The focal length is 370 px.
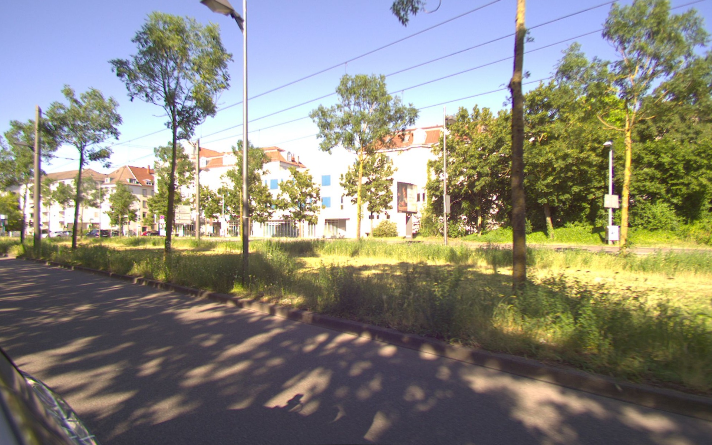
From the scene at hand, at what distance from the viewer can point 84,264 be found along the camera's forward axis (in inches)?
538

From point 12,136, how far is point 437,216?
32424 millimetres

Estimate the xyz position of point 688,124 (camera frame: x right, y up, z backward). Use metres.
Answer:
(21.13, 5.87, -23.15)

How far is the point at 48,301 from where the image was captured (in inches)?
310

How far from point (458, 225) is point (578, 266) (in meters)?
21.9

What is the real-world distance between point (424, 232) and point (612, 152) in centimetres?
1761

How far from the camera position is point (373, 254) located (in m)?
16.4

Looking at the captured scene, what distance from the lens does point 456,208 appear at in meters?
33.8

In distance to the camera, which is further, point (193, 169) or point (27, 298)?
point (193, 169)

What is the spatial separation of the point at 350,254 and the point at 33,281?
36.8 ft

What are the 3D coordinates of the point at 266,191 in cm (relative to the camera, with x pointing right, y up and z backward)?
(-1158, 390, -5065)

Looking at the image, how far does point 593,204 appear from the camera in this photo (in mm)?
26959

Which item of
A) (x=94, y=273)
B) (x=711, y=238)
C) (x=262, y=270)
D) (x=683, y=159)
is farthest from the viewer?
(x=683, y=159)

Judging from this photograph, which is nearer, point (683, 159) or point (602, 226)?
point (683, 159)

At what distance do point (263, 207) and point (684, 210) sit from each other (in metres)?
42.8

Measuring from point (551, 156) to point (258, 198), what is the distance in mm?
35940

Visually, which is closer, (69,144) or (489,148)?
(69,144)

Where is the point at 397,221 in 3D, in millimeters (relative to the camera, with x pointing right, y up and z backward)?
(6843, -100, -54120)

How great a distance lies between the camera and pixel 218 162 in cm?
7667

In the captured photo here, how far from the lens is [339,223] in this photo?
59299mm

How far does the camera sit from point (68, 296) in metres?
8.33

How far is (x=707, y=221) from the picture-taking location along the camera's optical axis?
22.9m

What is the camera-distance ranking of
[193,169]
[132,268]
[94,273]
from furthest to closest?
1. [193,169]
2. [94,273]
3. [132,268]
